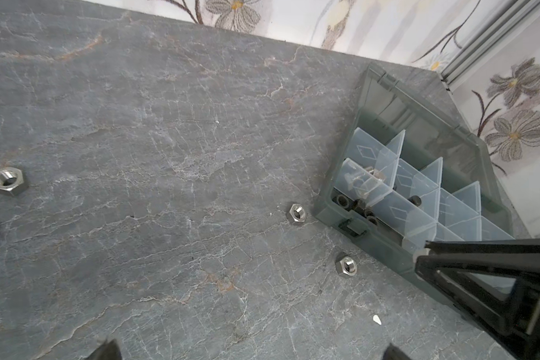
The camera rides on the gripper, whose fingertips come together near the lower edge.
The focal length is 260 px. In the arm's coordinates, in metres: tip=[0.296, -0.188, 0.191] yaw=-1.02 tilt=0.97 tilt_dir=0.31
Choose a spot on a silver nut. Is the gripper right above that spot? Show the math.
Silver nut: pixel (9, 183)
Where the gripper would land: (184, 352)
Gap right in the image ≈ -0.185 m
Gap up in the image ≈ 0.143 m
Image right, in the arm's axes = (cos(yaw), sin(yaw)) = (cos(-1.02), sin(-1.02)) = (0.523, -0.852)
Image up, in the arm's axes = (-sin(yaw), cos(yaw)) = (0.852, 0.523)
Move = gap right · image right + gap up · image up = -0.185 · (0.523, -0.852) + 0.143 · (0.852, 0.523) = (0.025, 0.232) m
Target = tip + move = (0.296, -0.188) + (0.025, 0.232) = (0.321, 0.044) m
Distance to move = √(0.025² + 0.232²) = 0.233 m
Lined up (within 0.02 m)? 0.233 ≥ 0.02, so no
